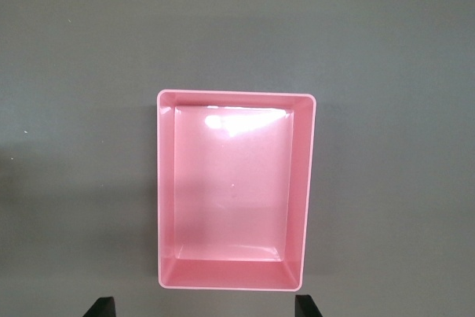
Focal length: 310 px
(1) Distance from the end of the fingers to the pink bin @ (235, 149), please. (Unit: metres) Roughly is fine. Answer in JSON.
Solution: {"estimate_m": 0.43}
